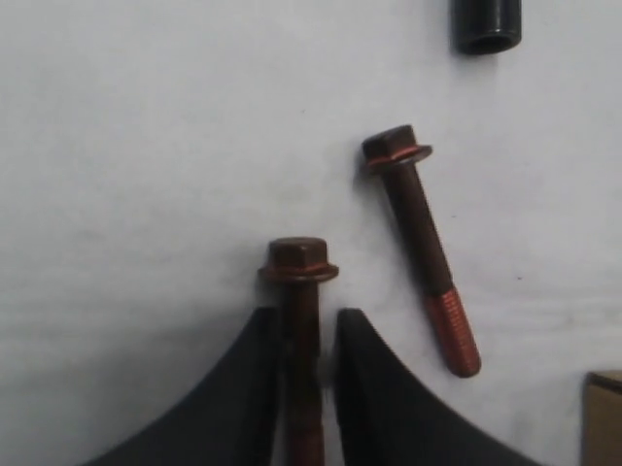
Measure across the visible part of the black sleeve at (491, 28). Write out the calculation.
Real size ≈ 2.0 cm
Endpoints: (450, 28), (521, 28)
Size in pixels = 521 - 450 = 71 px
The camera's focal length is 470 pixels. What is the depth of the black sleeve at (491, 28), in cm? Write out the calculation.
Depth = focal length · real size / size in pixels = 470 · 2.0 / 71 = 13.2 cm
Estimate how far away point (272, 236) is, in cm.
12.5
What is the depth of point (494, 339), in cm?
14.6
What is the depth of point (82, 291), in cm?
11.1
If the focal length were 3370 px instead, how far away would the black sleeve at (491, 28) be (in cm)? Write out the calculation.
Depth = focal length · real size / size in pixels = 3370 · 2.0 / 71 = 94.9 cm
